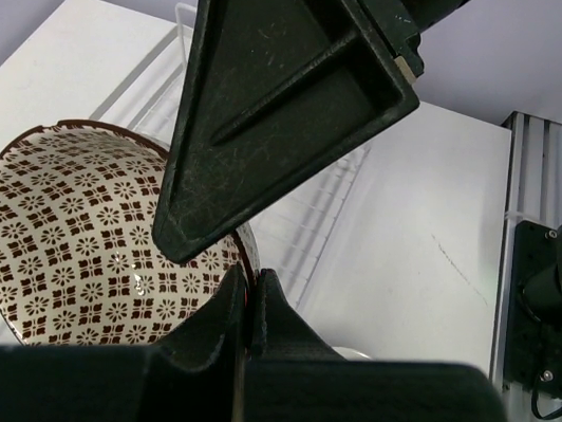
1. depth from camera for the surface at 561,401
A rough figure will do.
0.41 m or so.
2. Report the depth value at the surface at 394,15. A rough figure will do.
I'd estimate 0.12 m.
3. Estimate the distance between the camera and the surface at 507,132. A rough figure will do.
0.60 m from the camera.
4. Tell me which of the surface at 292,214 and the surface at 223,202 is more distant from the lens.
The surface at 292,214 is deeper.
